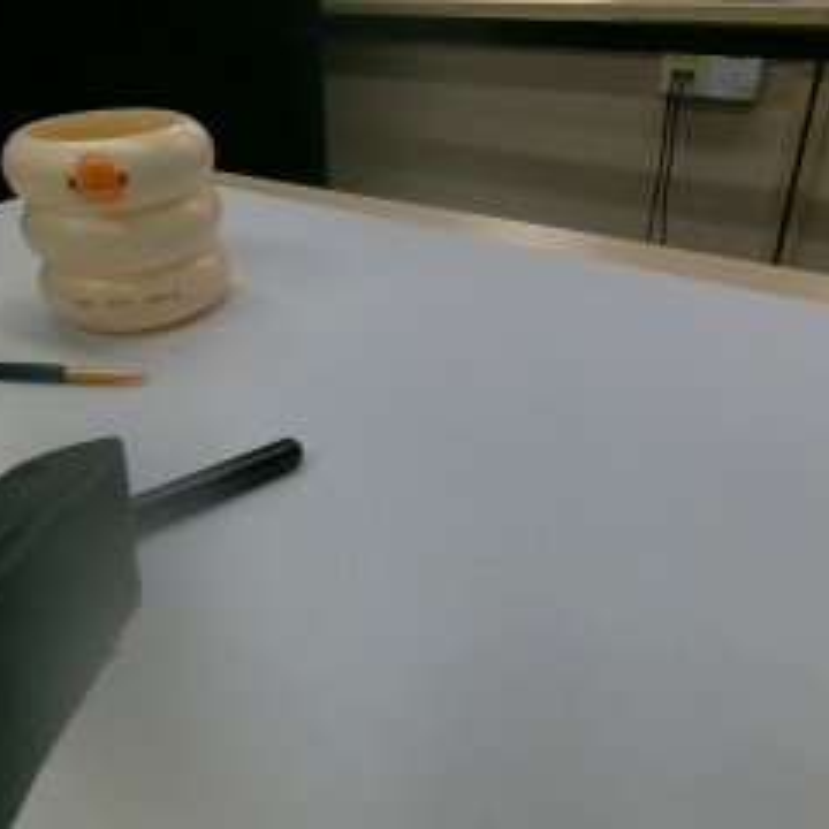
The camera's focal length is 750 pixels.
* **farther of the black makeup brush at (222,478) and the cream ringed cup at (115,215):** cream ringed cup
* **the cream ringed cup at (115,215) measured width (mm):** 98
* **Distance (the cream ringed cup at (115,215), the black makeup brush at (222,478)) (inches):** 6.5
